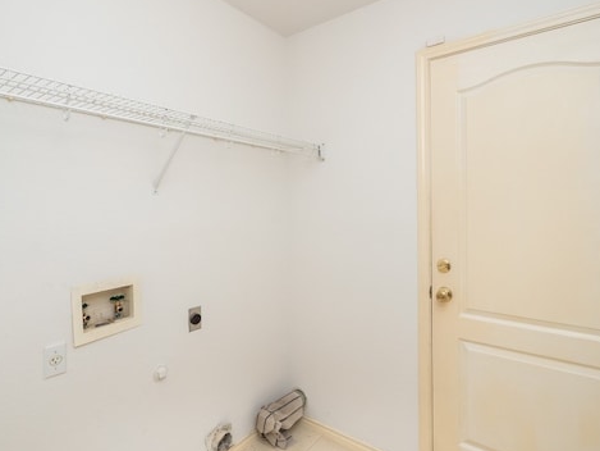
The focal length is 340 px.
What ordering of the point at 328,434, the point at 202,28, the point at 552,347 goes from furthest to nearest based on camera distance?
the point at 328,434 > the point at 202,28 > the point at 552,347

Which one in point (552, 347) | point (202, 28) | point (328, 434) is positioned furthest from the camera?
point (328, 434)

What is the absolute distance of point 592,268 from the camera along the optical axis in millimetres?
1285

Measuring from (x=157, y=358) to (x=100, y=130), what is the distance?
103 cm

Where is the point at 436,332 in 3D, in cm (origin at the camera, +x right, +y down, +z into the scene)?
(68, 52, 168)

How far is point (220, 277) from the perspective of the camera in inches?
73.6

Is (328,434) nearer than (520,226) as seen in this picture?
No

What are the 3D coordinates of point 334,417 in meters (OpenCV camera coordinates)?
(0.22, 1.16, 2.11)

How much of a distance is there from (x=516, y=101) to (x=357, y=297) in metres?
1.25

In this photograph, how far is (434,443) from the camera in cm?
173

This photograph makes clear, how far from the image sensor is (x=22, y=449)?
48.7 inches

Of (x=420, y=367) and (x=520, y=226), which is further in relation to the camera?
(x=420, y=367)

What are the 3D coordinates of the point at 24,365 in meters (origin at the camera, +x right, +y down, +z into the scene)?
(-0.94, 0.48, 1.23)

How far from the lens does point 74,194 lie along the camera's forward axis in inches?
51.8

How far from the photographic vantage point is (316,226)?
6.94ft

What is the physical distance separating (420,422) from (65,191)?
1920 millimetres

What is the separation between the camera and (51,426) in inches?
51.1

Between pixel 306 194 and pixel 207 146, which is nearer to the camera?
pixel 207 146

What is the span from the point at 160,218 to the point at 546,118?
5.64ft

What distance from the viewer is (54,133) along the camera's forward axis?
1.26 meters

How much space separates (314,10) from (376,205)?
3.86ft

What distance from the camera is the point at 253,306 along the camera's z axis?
2.07 meters

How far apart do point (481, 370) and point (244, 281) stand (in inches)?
50.6
